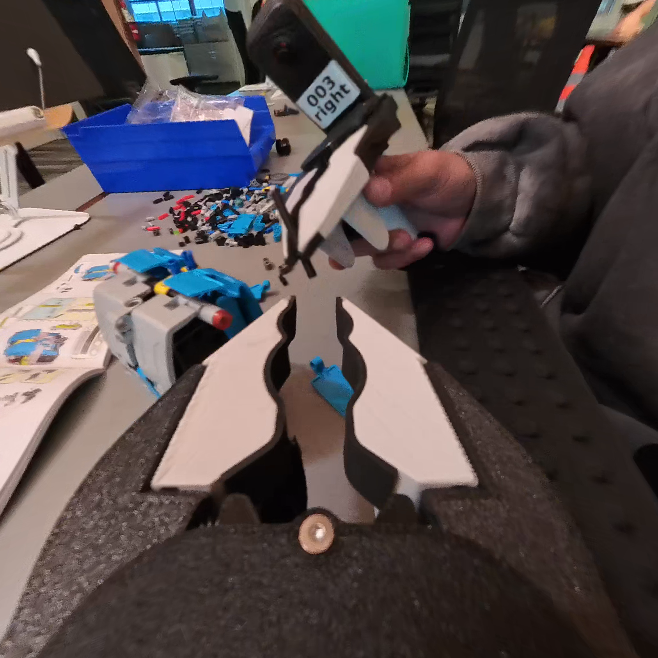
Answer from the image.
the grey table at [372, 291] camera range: 313 millimetres
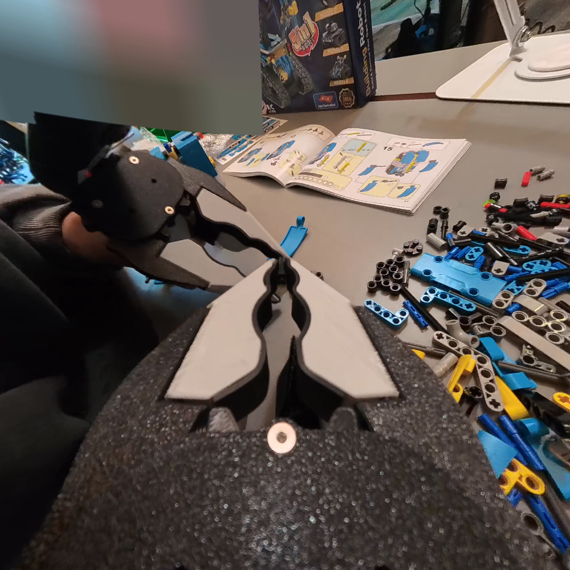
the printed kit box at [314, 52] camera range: 392 millimetres
